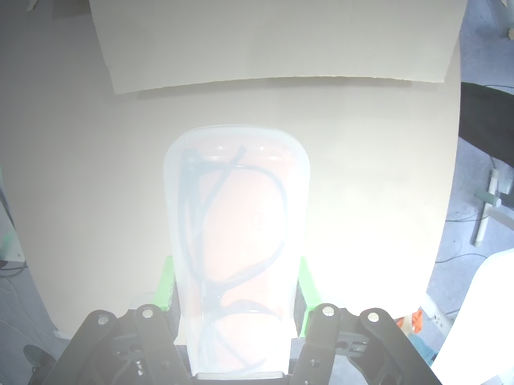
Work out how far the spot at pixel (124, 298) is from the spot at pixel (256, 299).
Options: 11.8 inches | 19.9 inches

11.8 inches

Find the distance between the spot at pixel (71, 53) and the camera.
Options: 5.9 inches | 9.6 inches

9.6 inches

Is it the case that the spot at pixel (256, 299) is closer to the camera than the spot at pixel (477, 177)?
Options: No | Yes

Yes

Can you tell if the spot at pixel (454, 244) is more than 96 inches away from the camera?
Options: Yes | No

No

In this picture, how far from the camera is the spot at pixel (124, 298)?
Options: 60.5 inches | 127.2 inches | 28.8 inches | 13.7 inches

13.7 inches

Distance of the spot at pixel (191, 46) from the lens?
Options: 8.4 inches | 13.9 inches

8.4 inches

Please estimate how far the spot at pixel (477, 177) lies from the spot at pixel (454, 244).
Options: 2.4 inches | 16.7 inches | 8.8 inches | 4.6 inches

16.7 inches

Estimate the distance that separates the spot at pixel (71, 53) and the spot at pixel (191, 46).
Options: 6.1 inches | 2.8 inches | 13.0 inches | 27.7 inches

6.1 inches

